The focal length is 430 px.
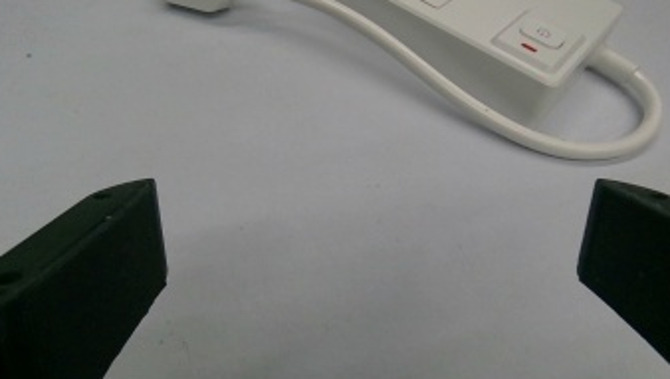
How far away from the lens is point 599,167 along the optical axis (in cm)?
17.3

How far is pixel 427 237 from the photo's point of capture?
148mm

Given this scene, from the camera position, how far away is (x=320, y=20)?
0.22 metres

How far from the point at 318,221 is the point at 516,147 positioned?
90 mm

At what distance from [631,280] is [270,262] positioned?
0.10m

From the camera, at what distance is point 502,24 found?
0.611 ft

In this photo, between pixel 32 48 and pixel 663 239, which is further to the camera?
pixel 32 48

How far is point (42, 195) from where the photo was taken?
0.15 m

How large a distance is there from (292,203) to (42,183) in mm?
87

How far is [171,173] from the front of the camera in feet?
0.51

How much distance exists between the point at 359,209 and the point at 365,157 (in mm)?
24

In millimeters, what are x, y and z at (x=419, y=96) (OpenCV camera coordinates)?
(38, -42, 191)

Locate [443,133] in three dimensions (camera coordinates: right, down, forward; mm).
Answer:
(45, -23, 178)

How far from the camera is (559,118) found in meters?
0.19

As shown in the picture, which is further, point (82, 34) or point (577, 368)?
point (82, 34)

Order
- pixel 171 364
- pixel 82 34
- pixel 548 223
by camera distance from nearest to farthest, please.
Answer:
pixel 171 364 → pixel 548 223 → pixel 82 34

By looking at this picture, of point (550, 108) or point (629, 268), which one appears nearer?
point (629, 268)

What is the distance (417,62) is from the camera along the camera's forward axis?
182 millimetres

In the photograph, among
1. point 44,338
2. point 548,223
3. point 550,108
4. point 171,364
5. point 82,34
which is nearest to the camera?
point 44,338

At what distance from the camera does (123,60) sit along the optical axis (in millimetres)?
191

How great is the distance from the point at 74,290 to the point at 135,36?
0.564ft

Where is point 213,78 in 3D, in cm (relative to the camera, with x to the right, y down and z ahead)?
(-5.3, -4.9, 18.9)
